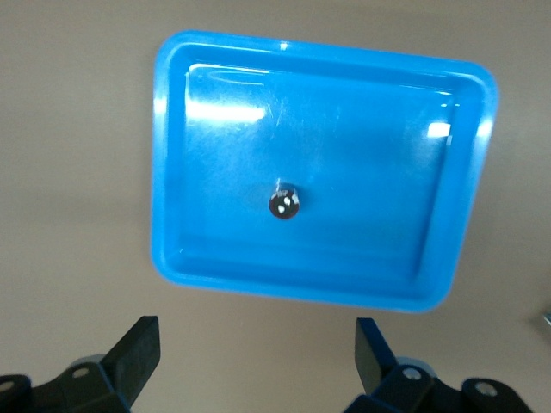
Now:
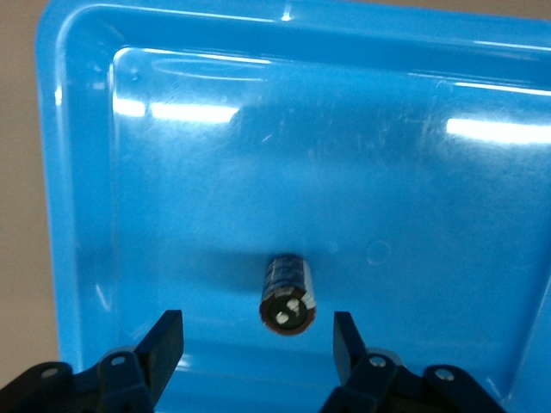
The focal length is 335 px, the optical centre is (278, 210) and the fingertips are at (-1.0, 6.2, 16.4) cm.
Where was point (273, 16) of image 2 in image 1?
[276, 49]
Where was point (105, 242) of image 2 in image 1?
[179, 175]
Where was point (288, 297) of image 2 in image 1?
[284, 196]
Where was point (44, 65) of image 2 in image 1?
[158, 75]
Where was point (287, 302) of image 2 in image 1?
[283, 199]
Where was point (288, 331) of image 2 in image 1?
[284, 216]
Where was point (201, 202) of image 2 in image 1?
[235, 152]
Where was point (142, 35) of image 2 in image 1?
[206, 58]
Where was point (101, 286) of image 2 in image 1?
[175, 200]
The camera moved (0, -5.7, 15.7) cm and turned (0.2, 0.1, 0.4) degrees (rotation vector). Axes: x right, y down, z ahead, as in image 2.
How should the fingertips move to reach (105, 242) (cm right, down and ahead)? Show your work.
In image 1: (179, 175)
Lens distortion: small
Without the rotation = (179, 175) rotated by (-0.2, -0.1, -0.4) degrees = (178, 177)
Disparity in x = 178 − 105 = 73 px
Pixels from centre = 178 − 278 = -100 px
Depth = (focal length × move right − pixels from centre × move ahead) ÷ disparity = (335 × 0 − (-100) × 15.7) ÷ 73 = (0 − (-1570)) ÷ 73 = 1570 ÷ 73 = 21.5 cm
Right of the camera = (x − centre x) × depth ÷ focal length = (105 − 278) × 21.5 ÷ 335 = -11.1 cm
Down from the camera = (y − centre y) × depth ÷ focal length = (242 − 210) × 21.5 ÷ 335 = 2.1 cm
Offset = (right, down, depth) − fingertips = (-11.1, 2.1, 21.5) − (-1.0, 6.2, 16.4) = (-10.1, -4.1, 5.1) cm
Would closing now pinch that exact spot? no
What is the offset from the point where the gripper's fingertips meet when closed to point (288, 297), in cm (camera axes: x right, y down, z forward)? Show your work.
In image 1: (284, 196)
Lens distortion: small
Without the rotation = (284, 196) rotated by (-0.2, -0.1, -0.4) degrees = (283, 197)
Disparity in y = 197 − 297 = -100 px
Pixels from centre = 197 − 210 = -13 px
Depth = (focal length × move down − pixels from centre × move ahead) ÷ disparity = (335 × (-5.7) − (-13) × 15.7) ÷ (-100) = (-1909.5 − (-204.1)) ÷ (-100) = -1705.4 ÷ (-100) = 17.1 cm
Right of the camera = (x − centre x) × depth ÷ focal length = (288 − 278) × 17.1 ÷ 335 = 0.5 cm
Down from the camera = (y − centre y) × depth ÷ focal length = (297 − 210) × 17.1 ÷ 335 = 4.4 cm
Offset = (right, down, depth) − fingertips = (0.5, 4.4, 17.1) − (-1.0, 6.2, 16.4) = (1.5, -1.8, 0.7) cm
Would closing now pinch that exact spot? maybe
